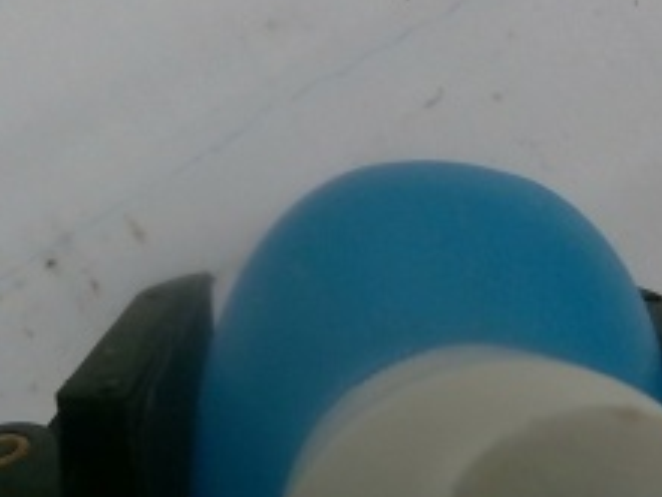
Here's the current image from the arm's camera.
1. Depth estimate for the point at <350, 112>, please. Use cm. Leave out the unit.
23.0
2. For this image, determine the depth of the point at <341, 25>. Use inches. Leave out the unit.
9.1
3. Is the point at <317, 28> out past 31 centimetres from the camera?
no
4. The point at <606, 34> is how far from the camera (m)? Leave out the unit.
0.234
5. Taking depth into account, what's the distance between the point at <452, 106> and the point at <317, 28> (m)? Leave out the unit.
0.055
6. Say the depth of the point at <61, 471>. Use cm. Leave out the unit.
6.7
